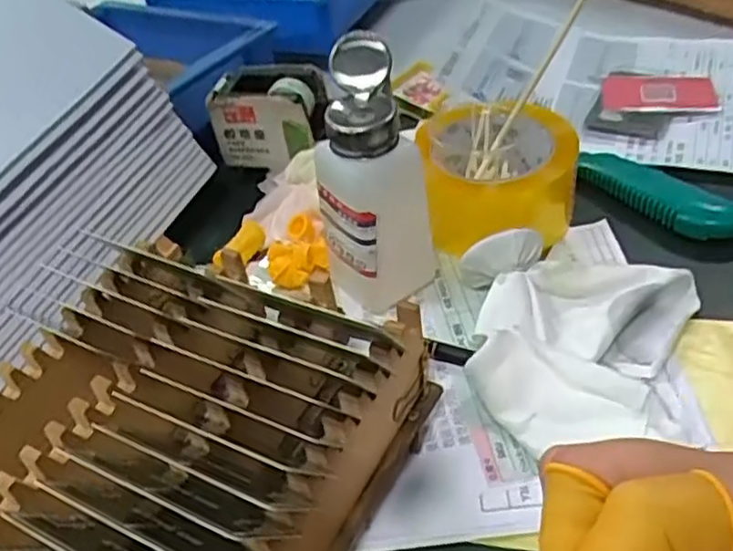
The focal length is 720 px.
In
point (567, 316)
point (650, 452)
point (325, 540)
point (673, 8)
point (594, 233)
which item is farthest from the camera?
point (673, 8)

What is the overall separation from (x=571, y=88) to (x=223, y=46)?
0.29m

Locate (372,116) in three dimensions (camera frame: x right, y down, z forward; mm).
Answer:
(3, -86, 391)

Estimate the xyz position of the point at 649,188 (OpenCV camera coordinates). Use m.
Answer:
(0.187, -0.058, 0.477)

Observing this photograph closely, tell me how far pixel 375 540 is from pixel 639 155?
0.35 metres

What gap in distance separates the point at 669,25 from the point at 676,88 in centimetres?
7.6

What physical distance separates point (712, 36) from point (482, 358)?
404 mm

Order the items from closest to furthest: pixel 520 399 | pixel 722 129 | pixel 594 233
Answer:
pixel 520 399
pixel 594 233
pixel 722 129

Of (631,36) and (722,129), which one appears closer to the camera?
(722,129)

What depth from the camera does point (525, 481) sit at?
1.156 feet

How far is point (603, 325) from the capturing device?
39.6 cm

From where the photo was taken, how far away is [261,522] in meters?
0.32

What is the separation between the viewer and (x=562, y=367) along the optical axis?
14.62 inches

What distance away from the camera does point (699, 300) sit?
0.42 meters

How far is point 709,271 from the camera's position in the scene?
444mm

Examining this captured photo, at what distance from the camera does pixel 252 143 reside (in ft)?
1.76

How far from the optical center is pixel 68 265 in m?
0.48

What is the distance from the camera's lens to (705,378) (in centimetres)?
38.3

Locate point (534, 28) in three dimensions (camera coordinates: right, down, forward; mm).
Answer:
(149, -218, 638)

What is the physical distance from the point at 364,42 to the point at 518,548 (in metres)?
0.26

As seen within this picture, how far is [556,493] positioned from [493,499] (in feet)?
0.57

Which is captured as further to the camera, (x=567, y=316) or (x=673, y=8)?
(x=673, y=8)

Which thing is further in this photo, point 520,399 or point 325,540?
point 520,399
